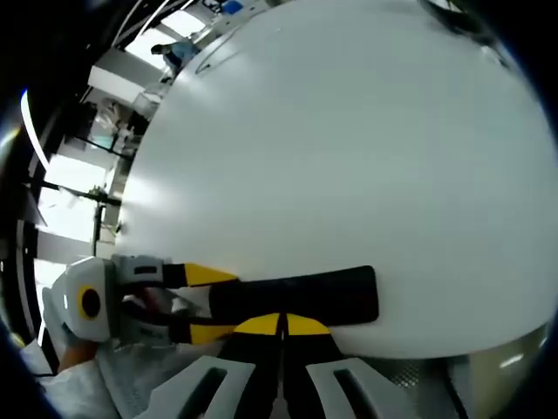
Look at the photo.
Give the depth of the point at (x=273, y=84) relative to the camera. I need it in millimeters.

approximately 206 mm

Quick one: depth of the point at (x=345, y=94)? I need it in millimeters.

approximately 147 mm

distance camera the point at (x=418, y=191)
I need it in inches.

approximately 4.2 in

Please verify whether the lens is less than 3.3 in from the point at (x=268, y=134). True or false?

false

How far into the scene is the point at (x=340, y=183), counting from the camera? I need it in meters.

approximately 0.139 m

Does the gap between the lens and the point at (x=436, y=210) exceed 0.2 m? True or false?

false

